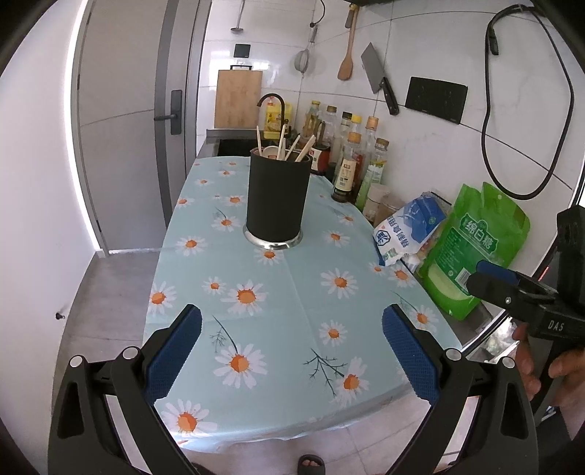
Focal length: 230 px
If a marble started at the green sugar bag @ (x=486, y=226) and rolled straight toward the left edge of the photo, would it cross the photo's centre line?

Yes

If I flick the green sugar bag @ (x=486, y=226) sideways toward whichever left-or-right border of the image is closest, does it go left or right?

Right

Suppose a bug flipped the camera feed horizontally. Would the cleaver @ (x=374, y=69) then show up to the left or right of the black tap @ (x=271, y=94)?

Left

